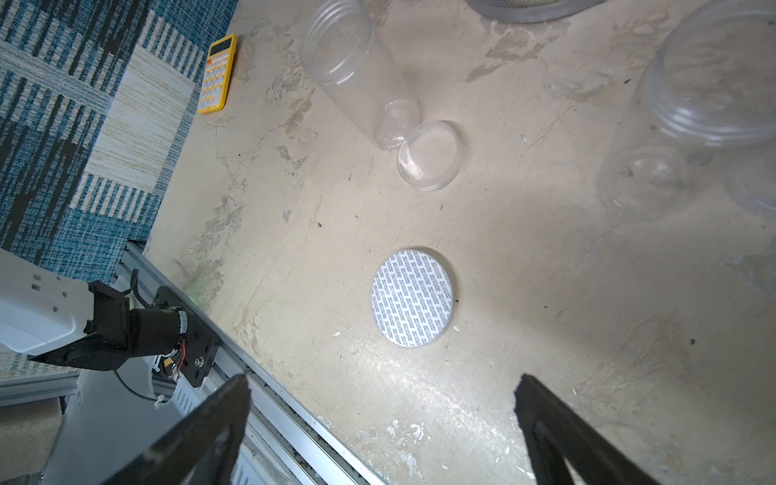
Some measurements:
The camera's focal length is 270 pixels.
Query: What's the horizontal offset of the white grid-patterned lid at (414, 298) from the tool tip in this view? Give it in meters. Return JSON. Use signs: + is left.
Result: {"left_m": -0.027}
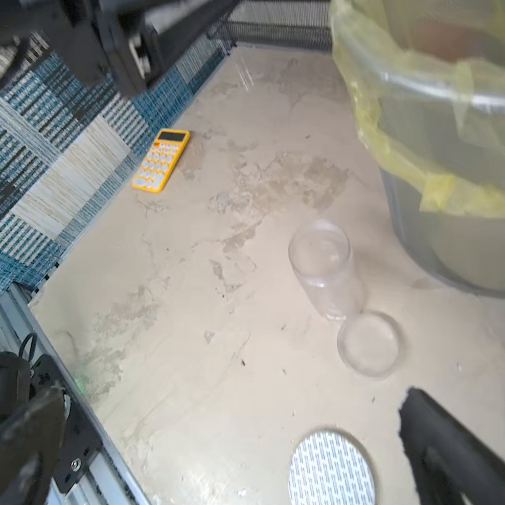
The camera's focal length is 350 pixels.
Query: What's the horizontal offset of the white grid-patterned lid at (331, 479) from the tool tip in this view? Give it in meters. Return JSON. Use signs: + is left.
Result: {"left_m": -0.096}
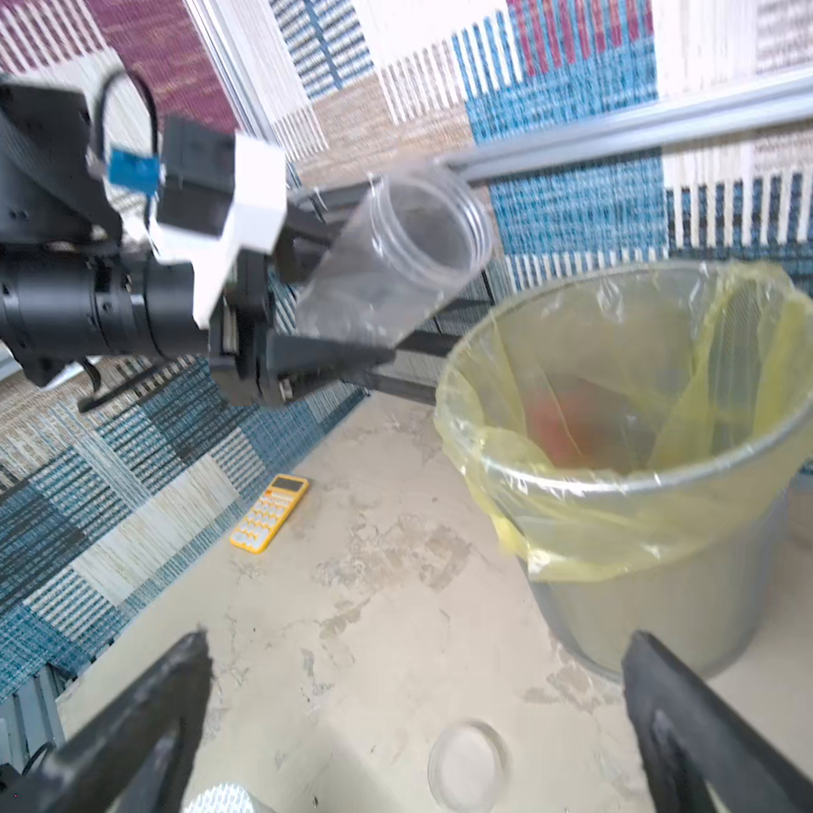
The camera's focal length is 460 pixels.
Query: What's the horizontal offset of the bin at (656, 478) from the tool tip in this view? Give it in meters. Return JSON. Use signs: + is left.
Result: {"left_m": -0.125}
